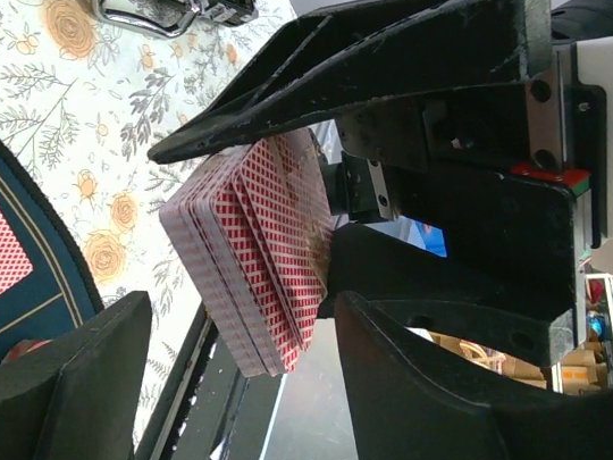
Which one is less deep in the scene, pixel (267, 151) or pixel (124, 184)?
[a] pixel (124, 184)
[b] pixel (267, 151)
b

How far does the camera sit from pixel (477, 194)?
[a] 0.17 m
[b] 0.08 m
[c] 0.12 m
a

Out of pixel (95, 412) and pixel (65, 153), which one is the farther away?
[a] pixel (65, 153)
[b] pixel (95, 412)
a

Pixel (89, 42) is less than 0.26 m from camera, true?
[a] No
[b] Yes
a

